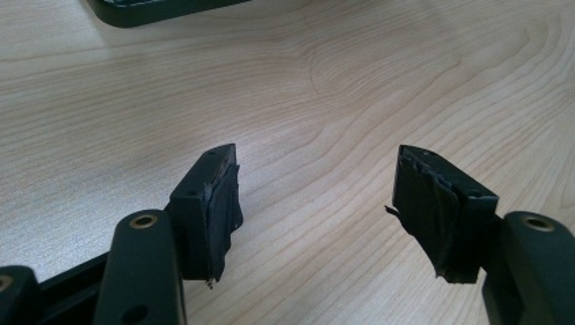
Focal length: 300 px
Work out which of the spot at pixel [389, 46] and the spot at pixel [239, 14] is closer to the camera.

spot at pixel [239, 14]

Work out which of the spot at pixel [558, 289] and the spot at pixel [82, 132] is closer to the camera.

spot at pixel [558, 289]

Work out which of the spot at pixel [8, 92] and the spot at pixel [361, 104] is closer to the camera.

spot at pixel [8, 92]

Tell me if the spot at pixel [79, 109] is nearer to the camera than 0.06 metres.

No.

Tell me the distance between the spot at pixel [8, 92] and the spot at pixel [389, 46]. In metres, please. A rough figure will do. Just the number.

0.22

